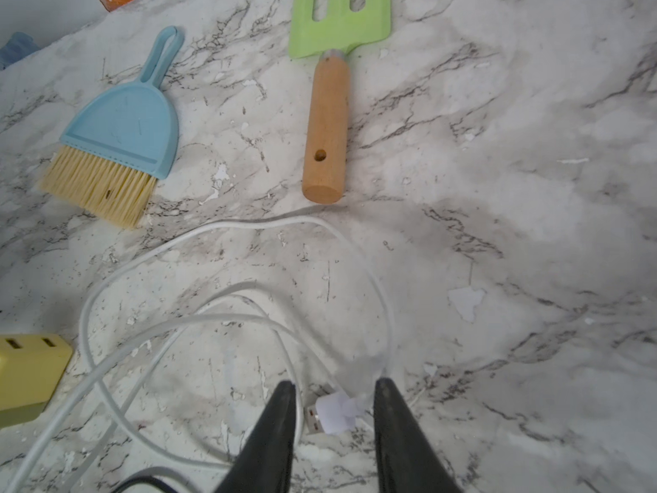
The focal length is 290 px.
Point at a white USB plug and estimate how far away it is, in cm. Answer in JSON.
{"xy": [333, 414], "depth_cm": 13.3}
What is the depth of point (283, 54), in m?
0.208
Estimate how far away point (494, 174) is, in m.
0.146
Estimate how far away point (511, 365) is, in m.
0.124
